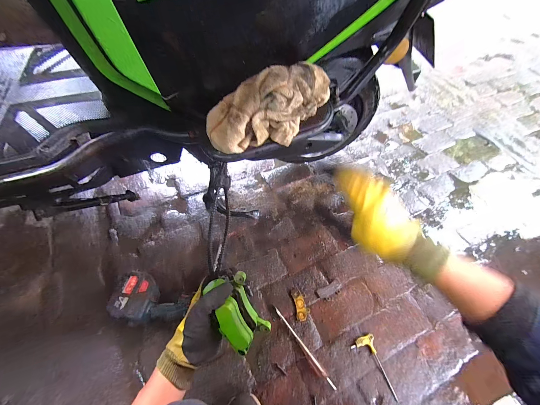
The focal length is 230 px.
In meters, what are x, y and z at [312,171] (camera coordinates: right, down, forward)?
(0.171, -0.125, 0.918)

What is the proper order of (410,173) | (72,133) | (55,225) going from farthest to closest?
(410,173) → (55,225) → (72,133)

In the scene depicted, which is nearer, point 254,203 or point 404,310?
point 404,310

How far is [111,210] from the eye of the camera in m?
0.779

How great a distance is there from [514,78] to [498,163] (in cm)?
91.1

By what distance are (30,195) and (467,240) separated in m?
1.265

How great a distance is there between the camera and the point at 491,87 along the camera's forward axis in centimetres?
135.1

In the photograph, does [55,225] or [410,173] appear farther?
[410,173]

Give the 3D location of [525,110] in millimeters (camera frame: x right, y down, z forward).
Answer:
(1376, -495, 1231)

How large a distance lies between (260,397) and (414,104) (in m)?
1.411

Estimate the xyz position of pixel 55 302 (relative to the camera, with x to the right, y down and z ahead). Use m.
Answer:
(-0.587, 0.275, 0.627)

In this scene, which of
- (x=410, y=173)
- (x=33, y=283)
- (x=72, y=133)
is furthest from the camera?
(x=410, y=173)

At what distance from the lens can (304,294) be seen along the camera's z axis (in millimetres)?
672

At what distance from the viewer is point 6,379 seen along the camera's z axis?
53.1cm

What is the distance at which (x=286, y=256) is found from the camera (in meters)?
0.735

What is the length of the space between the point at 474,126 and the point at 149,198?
59.63 inches

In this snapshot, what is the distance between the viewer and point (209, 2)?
16.31 inches

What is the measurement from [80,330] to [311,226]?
720 millimetres

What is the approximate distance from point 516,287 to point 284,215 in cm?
60.4

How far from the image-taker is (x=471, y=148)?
1.052m

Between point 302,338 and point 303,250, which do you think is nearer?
point 302,338

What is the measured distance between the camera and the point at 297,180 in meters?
0.897

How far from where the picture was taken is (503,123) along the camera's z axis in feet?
3.817
